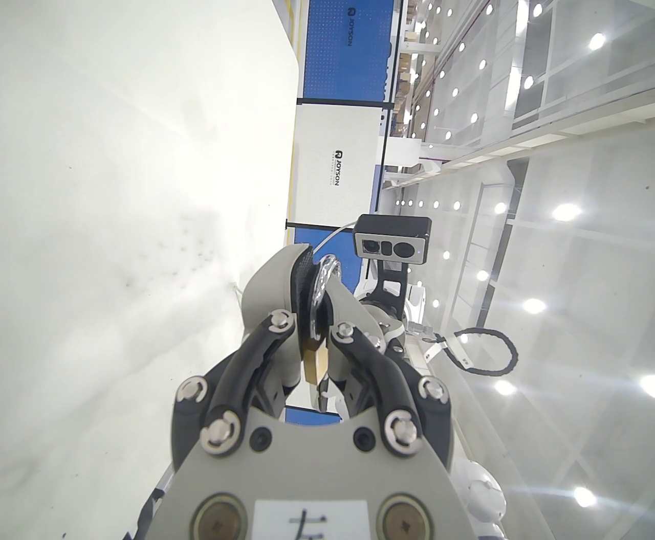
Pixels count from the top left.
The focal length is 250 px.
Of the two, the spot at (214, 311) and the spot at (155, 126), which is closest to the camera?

The spot at (155, 126)

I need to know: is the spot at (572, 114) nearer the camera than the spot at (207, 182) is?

No

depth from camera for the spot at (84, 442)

159 mm

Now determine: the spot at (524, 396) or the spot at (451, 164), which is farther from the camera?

The spot at (451, 164)

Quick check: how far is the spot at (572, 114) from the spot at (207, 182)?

7882 mm

